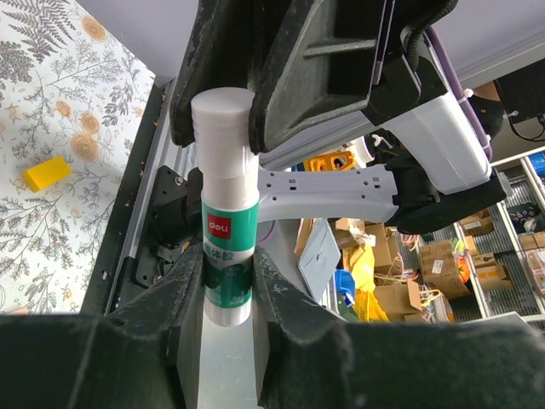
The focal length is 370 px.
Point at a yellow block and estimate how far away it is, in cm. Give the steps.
Pixel: (51, 170)
Edges: (28, 183), (66, 163)
Apparent size = √((66 − 28)² + (183 − 163)²) = 43 px
True size ≈ 4.9 cm
Distance = focal length × true size / apparent size = 370 × 4.9 / 43 = 42.2 cm
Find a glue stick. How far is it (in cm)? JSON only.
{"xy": [221, 104], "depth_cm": 10.0}
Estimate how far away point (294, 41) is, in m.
0.103
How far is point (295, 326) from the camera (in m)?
0.072
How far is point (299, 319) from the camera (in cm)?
7.7
